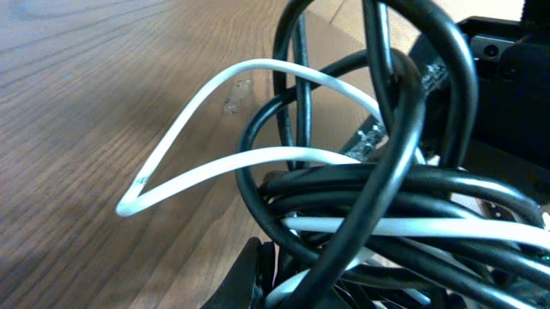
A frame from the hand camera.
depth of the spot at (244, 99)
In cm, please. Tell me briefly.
I'd say 34.1 cm.
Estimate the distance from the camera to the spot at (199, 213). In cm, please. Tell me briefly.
21.6 cm, roughly.
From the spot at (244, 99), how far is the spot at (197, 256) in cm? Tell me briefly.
Close to 20.3 cm.
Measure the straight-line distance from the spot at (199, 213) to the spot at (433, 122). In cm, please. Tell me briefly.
About 17.0 cm.
